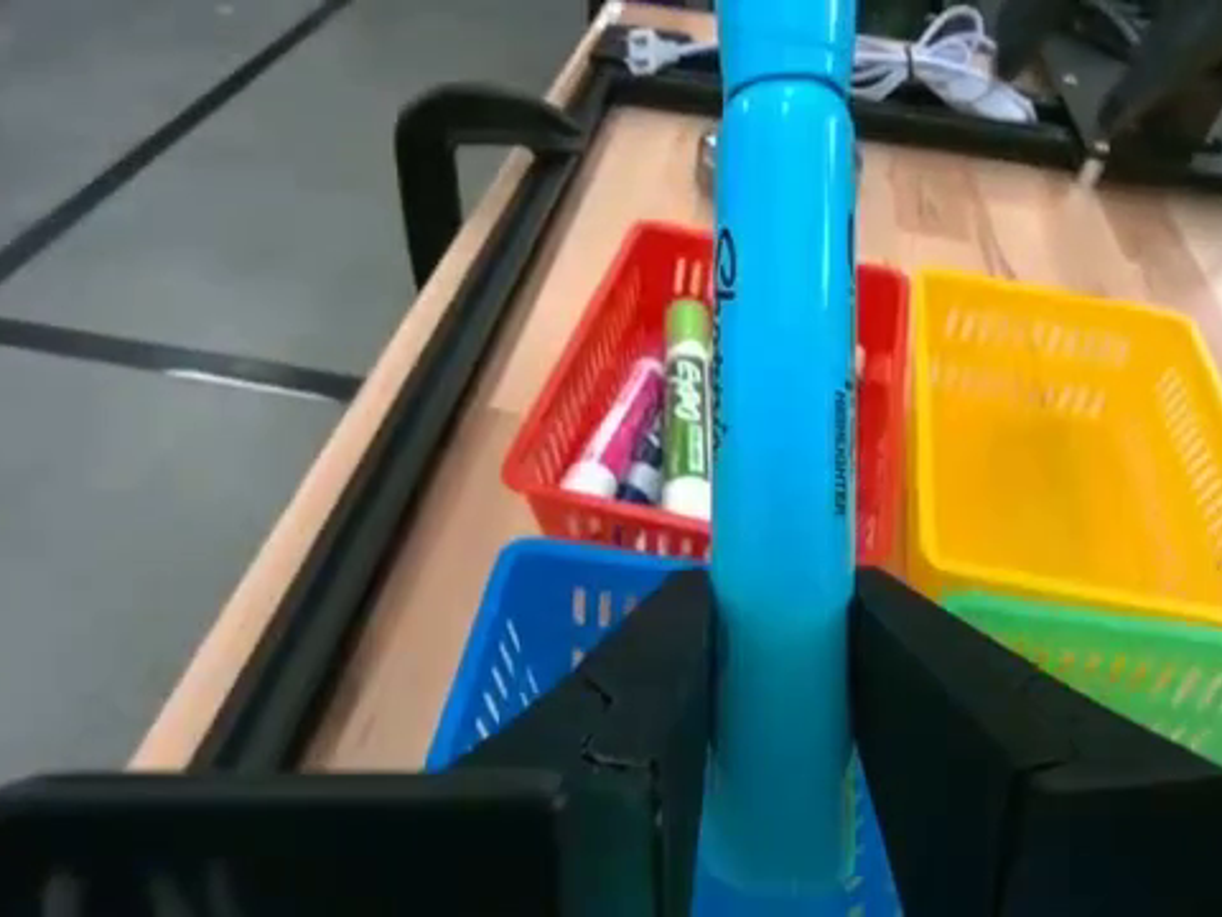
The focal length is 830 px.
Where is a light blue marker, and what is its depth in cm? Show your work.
Pixel: (785, 177)
Endpoints: (715, 446), (850, 447)
Apparent span = sqrt((850 - 715)**2 + (447 - 446)**2) = 135 px
True span ~ 1.5 cm
Distance from the camera = focal length * true span / apparent span = 830 * 1.5 / 135 = 9.2 cm
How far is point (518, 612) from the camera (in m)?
0.221
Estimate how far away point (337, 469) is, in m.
0.294
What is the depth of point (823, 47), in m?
0.093
